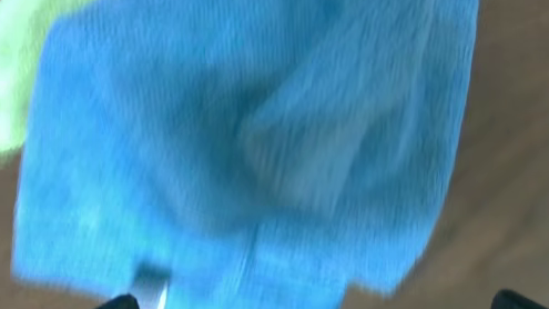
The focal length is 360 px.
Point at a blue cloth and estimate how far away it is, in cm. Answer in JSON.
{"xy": [246, 113], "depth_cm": 15.8}
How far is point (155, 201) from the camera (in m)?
0.163
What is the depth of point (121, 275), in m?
0.182
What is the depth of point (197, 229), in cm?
16.6
